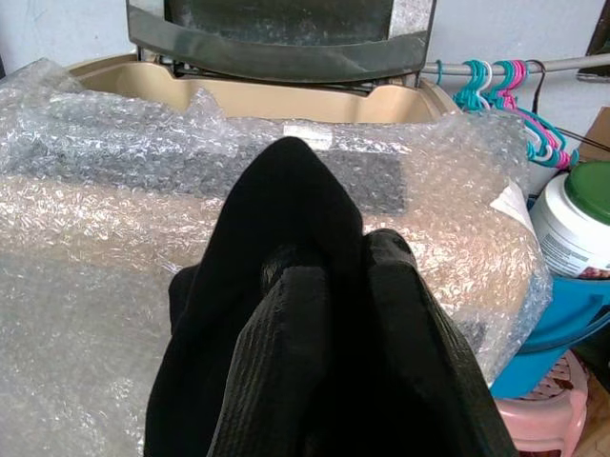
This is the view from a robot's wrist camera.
Which object has the greater depth, the surface at [93, 322] or the surface at [559, 89]?
the surface at [559, 89]

ok so the surface at [302, 41] and the surface at [386, 178], which one is further away from the camera in this shot
the surface at [302, 41]

camera to the surface at [61, 198] distance pls
270 mm

